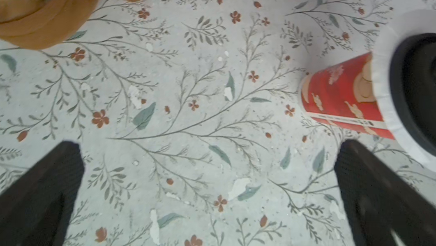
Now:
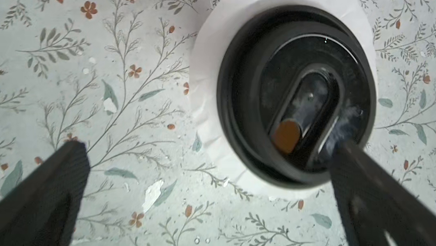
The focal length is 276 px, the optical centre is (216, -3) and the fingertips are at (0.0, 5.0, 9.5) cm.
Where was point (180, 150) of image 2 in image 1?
[270, 160]
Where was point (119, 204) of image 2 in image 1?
[211, 180]
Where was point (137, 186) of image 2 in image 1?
[229, 173]
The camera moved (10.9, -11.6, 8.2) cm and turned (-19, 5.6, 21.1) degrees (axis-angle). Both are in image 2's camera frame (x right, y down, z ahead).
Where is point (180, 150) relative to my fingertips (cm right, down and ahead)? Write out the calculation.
Same point in image 1: (270, 160)
Lens distortion: small
Without the rotation = (270, 160) rotated by (19, -5.6, -21.1) degrees = (271, 32)
Parallax in y = 32 − 150 = -118 px
Pixels from centre = 32 − (-3) = 35 px
Depth = (focal length × move down − pixels from centre × move ahead) ÷ parallax = (276 × (-11.6) − 35 × 8.2) ÷ (-118) = (-3201.6 − 287) ÷ (-118) = -3488.6 ÷ (-118) = 29.6 cm
Right of the camera ≈ -3.9 cm
Down from the camera ≈ 15.3 cm
From the fingertips = (right, down, depth) − fingertips = (-3.9, 15.3, 29.6) − (0.0, 5.0, 9.5) = (-3.9, 10.3, 20.1) cm
Between the fingers? no
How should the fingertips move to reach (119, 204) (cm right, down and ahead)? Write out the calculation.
Same point in image 1: (211, 180)
Lens distortion: small
Without the rotation = (211, 180) rotated by (19, -5.6, -21.1) degrees = (229, 66)
Parallax in y = 66 − 204 = -138 px
Pixels from centre = 66 − (-3) = 69 px
Depth = (focal length × move down − pixels from centre × move ahead) ÷ parallax = (276 × (-11.6) − 69 × 8.2) ÷ (-138) = (-3201.6 − 565.8) ÷ (-138) = -3767.4 ÷ (-138) = 27.3 cm
Right of the camera ≈ -9.6 cm
Down from the camera ≈ 19.1 cm
From the fingertips = (right, down, depth) − fingertips = (-9.6, 19.1, 27.3) − (0.0, 5.0, 9.5) = (-9.6, 14.1, 17.8) cm
Between the fingers? no
